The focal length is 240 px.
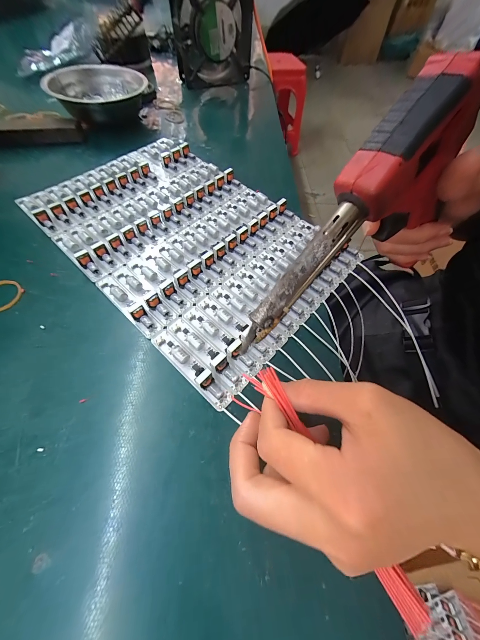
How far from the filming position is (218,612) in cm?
12.0

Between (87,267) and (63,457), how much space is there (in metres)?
0.147

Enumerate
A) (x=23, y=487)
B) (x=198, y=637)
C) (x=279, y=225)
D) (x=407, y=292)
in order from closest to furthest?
(x=198, y=637) → (x=23, y=487) → (x=279, y=225) → (x=407, y=292)

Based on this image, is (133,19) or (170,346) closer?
(170,346)

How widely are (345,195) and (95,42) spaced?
572 mm

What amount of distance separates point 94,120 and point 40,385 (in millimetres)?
359

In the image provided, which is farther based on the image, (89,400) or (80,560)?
(89,400)

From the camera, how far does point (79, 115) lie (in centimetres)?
32.5

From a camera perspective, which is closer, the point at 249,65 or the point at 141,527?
the point at 141,527

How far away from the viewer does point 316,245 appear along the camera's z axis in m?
0.137

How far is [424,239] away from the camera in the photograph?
0.195 meters

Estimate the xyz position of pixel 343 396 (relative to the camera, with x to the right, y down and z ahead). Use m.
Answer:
(0.052, 0.038, 0.122)

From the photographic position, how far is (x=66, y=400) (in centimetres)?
16.4

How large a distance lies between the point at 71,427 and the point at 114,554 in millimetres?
74

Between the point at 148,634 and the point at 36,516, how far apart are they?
0.269 ft

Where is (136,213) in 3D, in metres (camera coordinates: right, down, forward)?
(-0.107, -0.110, 0.253)

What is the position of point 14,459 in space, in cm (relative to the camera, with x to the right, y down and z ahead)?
(-13.5, 8.4, 14.7)

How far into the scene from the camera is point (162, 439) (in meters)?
0.154

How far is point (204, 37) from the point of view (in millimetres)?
373

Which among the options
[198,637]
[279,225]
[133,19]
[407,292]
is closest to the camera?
[198,637]

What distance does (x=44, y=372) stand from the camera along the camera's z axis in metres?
0.173

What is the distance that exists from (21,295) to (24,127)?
26.8cm

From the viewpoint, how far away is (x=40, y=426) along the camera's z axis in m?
0.156
